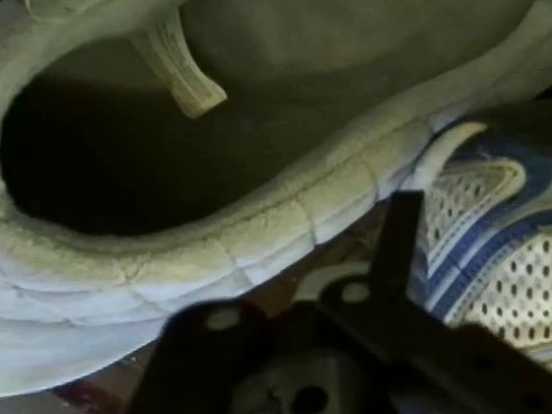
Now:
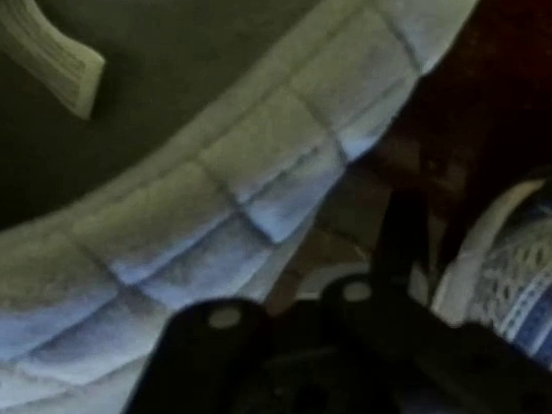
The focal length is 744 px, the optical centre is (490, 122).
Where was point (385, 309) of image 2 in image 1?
on the gripper
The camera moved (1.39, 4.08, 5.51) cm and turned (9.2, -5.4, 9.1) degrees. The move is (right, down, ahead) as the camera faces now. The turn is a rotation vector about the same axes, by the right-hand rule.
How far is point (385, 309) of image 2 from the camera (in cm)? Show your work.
Match in image 1: it moves with the camera, so can't triangulate
Depth ≈ 10.8 cm
